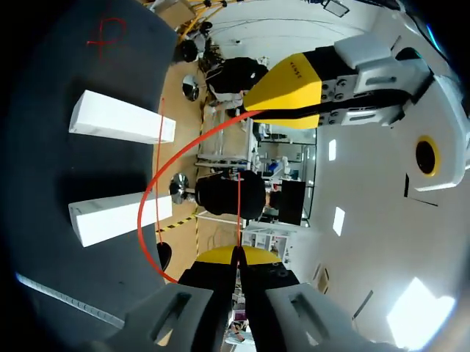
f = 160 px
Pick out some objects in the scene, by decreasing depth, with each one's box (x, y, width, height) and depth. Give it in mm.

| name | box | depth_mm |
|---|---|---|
| white shelf | [242, 231, 47, 32] | 4276 |
| round metal stool | [169, 173, 20, 32] | 1736 |
| round metal stool | [182, 75, 18, 26] | 1600 |

